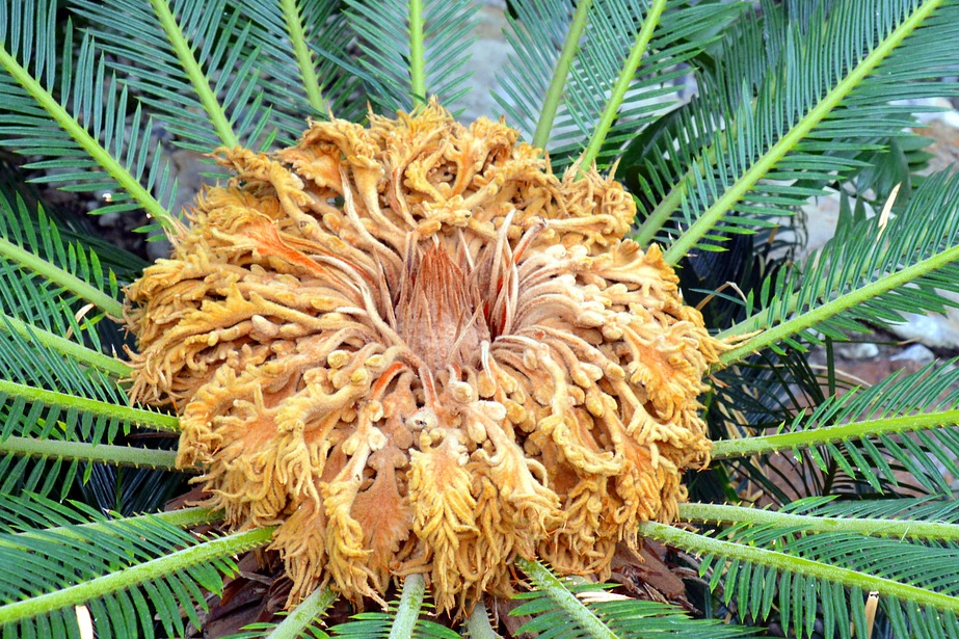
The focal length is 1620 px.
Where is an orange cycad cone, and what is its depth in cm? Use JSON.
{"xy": [423, 356], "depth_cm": 98.2}
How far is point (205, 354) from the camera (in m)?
0.993
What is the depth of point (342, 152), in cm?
105.3
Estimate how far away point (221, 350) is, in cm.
98.4
